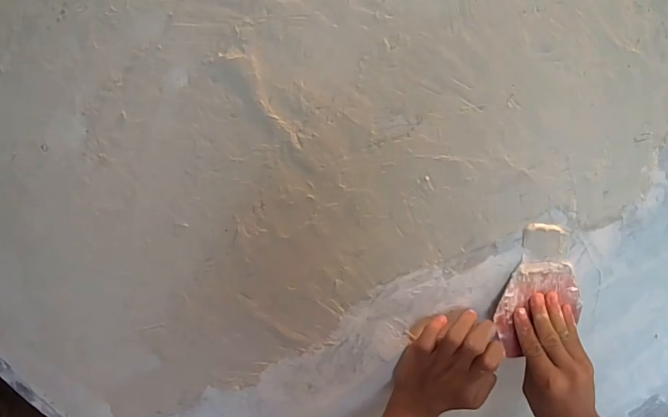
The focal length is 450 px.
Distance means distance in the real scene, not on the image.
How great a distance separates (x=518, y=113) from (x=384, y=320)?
227 mm

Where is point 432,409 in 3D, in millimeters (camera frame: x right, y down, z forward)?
(91, 202, 409)

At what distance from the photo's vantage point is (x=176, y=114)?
0.31 m

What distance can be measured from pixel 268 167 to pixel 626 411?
68.2 centimetres

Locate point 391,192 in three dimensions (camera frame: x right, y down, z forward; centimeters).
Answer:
(4.6, -1.2, 35.6)

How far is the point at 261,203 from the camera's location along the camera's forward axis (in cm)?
34.9

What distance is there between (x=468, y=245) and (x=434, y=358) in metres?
0.12

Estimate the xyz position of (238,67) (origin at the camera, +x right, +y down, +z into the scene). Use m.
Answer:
(-0.070, -0.097, 0.299)

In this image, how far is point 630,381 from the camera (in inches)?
21.00

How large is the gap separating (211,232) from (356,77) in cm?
16.3

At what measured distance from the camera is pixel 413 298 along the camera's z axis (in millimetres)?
407

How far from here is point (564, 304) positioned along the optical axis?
406 millimetres

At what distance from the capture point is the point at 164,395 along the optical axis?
0.44 metres

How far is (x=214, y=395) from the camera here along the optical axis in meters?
0.45

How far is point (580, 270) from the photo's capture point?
0.41 meters

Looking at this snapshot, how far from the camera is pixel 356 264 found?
0.38 metres

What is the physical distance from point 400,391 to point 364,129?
0.27 meters

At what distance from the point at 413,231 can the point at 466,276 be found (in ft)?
0.26
